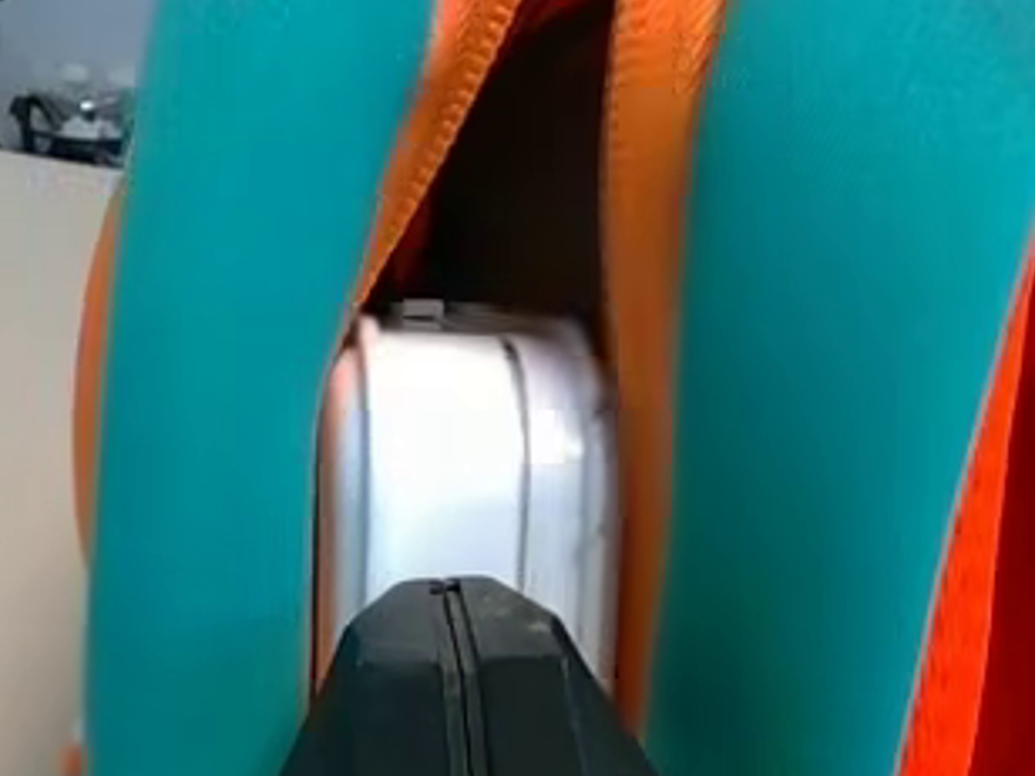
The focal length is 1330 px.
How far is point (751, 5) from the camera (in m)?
0.098
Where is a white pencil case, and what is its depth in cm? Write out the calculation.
Pixel: (468, 455)
Edges: (316, 485), (615, 492)
Apparent size = sqrt((615 - 316)**2 + (492 - 485)**2) = 299 px
Real size ~ 2.5 cm
Depth = focal length * real size / apparent size = 1330 * 2.5 / 299 = 11.1 cm
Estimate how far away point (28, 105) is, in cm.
229.2
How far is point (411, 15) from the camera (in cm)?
10.3
